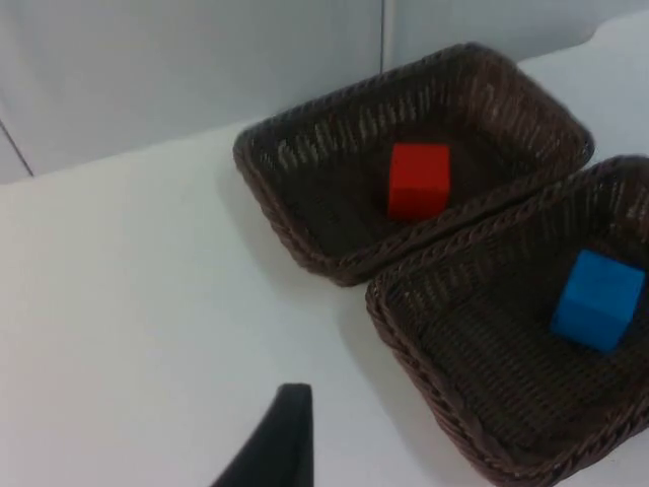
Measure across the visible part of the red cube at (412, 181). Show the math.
Real size ≈ 5.1 cm
Opposite edges: (389, 181), (449, 183)
Size in the image = √((449 − 389)² + (183 − 181)²) = 60 px
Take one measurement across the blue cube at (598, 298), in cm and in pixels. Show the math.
Real size ≈ 6.8 cm
Opposite edges: (582, 343), (614, 260)
Size in the image = √((614 − 582)² + (343 − 260)²) = 89 px
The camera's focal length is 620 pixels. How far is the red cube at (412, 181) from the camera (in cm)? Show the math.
Distance from the camera = focal length × real size / size in the image = 620 × 5.1 / 60 = 52.7 cm
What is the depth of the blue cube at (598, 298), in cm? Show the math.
Distance from the camera = focal length × real size / size in the image = 620 × 6.8 / 89 = 47.4 cm
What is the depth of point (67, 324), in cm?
55.4
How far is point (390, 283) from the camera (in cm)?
48.5
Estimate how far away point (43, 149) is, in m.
0.64
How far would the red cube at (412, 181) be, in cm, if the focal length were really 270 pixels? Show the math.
Distance from the camera = focal length × real size / size in the image = 270 × 5.1 / 60 = 22.9 cm
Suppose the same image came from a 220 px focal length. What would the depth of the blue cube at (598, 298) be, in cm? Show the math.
Distance from the camera = focal length × real size / size in the image = 220 × 6.8 / 89 = 16.8 cm
